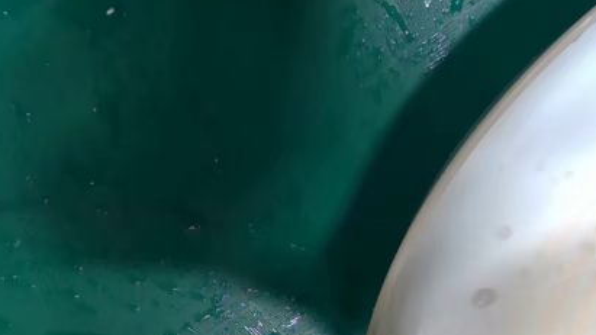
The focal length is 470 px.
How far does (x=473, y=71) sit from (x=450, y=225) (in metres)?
0.030

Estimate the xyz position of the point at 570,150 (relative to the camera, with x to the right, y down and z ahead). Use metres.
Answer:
(0.052, -0.004, 0.084)

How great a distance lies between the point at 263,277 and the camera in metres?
0.097

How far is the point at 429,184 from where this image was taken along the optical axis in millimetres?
88

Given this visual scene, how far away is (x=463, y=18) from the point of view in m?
0.080

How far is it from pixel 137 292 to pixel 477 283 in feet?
0.228

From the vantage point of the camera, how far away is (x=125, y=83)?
8.5 cm

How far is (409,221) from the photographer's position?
0.090 metres

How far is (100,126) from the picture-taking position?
87 millimetres

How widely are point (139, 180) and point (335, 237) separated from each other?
38mm

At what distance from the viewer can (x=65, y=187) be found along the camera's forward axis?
0.091 meters

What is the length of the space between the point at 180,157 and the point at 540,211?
0.070 metres

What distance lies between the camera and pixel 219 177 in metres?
0.090

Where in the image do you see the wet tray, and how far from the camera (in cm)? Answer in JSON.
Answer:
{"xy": [116, 157], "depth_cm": 8.9}

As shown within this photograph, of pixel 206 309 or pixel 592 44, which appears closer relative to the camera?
pixel 592 44

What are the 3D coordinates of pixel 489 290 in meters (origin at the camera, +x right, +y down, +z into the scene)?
(0.041, 0.026, 0.094)
